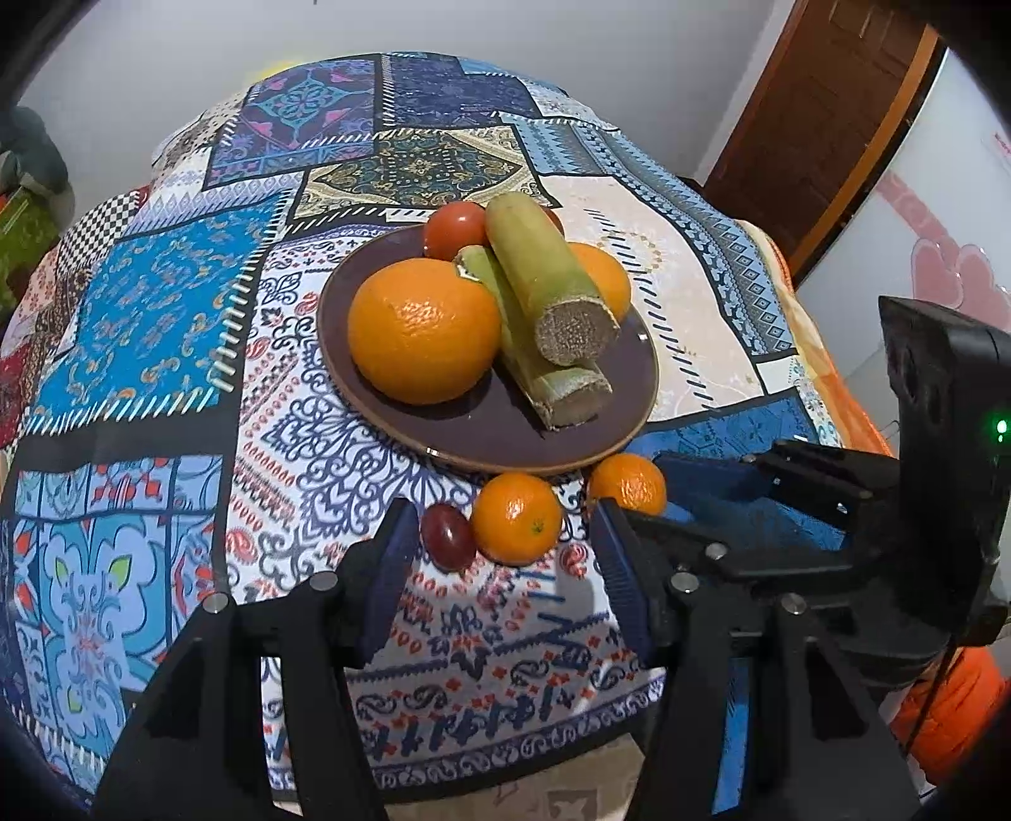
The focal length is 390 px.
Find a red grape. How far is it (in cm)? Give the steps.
Pixel: (447, 536)
Edge pixels: (437, 502), (458, 571)
Apparent size = √((458 − 437)² + (571 − 502)²) = 72 px
Actual size ≈ 2.7 cm
Distance from the camera = focal length × actual size / apparent size = 390 × 2.7 / 72 = 14.6 cm
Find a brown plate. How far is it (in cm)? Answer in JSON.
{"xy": [479, 435], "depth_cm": 17.1}
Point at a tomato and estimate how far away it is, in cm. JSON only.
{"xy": [454, 228], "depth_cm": 20.5}
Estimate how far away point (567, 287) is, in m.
0.139
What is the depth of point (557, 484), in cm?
17.3
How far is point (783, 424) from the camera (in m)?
0.234
